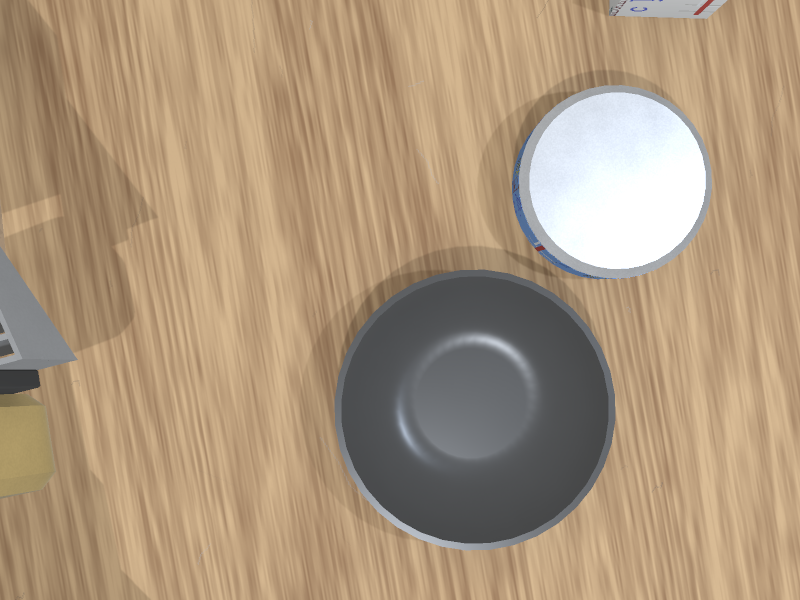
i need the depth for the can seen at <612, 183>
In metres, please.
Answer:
0.424 metres
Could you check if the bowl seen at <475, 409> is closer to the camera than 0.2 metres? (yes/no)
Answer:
no
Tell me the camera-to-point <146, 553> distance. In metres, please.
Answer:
0.461 metres
